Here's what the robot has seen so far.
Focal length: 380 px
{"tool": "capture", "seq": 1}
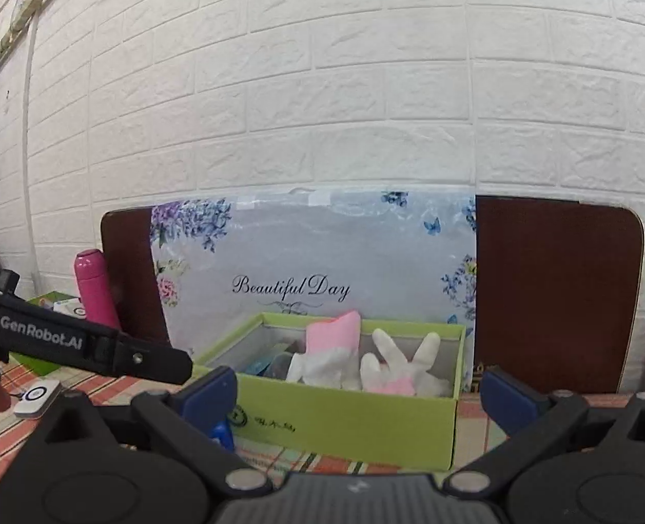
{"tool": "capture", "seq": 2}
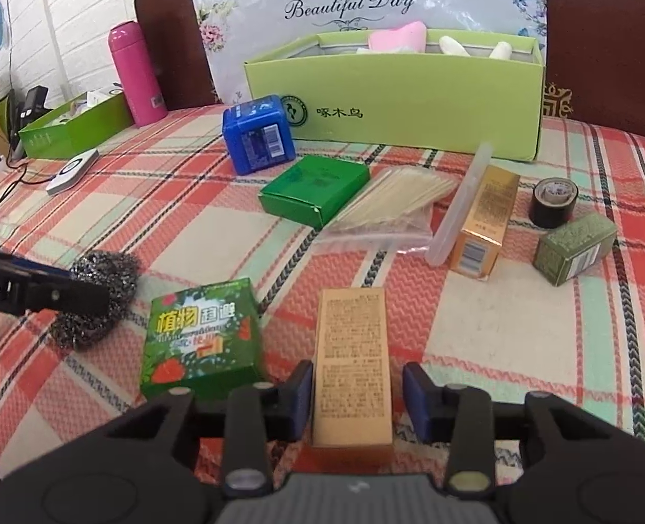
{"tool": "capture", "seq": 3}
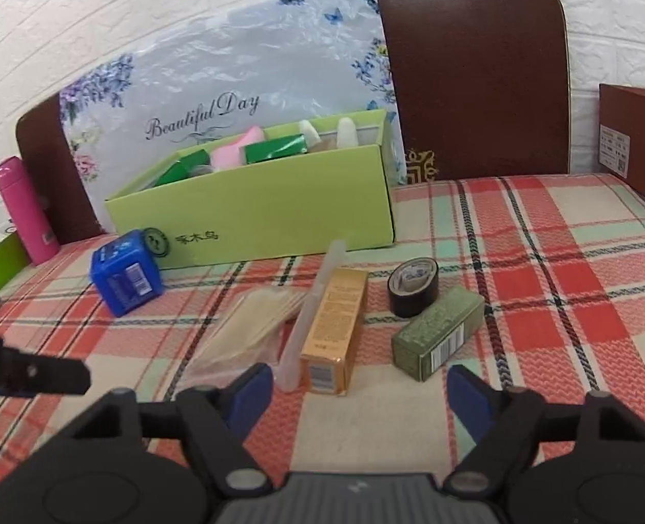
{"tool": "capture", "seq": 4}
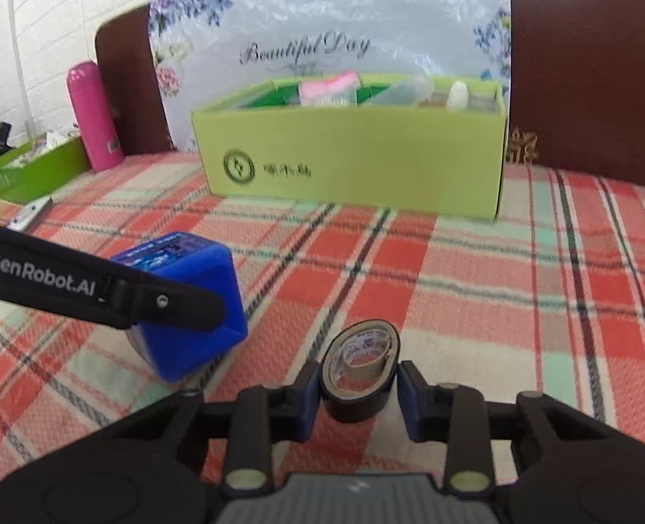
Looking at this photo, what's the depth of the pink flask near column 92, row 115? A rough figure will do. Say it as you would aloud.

Fifty-two centimetres

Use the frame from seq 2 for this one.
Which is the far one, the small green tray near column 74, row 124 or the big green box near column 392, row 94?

The small green tray

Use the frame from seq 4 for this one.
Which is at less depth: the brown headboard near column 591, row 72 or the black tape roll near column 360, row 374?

The black tape roll

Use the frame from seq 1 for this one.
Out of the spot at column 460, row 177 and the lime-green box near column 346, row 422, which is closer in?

The lime-green box near column 346, row 422

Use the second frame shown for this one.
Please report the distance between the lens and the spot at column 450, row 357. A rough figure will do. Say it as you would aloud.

Seventeen centimetres

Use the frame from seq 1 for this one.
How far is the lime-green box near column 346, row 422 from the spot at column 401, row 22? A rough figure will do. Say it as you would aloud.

Forty-six centimetres

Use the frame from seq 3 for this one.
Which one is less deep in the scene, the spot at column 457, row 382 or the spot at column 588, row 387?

The spot at column 457, row 382

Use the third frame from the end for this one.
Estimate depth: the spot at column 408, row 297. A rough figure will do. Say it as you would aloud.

Twenty centimetres

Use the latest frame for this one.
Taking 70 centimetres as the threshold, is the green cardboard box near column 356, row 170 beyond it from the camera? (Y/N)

N

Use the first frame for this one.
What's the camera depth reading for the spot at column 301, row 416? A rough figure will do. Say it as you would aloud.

Thirty-five centimetres

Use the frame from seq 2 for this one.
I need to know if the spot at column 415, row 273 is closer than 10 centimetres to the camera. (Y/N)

N

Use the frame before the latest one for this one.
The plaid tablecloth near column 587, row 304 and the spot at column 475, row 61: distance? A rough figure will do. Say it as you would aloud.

Twenty-nine centimetres

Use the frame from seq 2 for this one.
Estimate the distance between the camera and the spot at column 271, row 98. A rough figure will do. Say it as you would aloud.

Thirty-four centimetres

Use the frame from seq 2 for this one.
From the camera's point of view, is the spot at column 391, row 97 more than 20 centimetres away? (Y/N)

Y

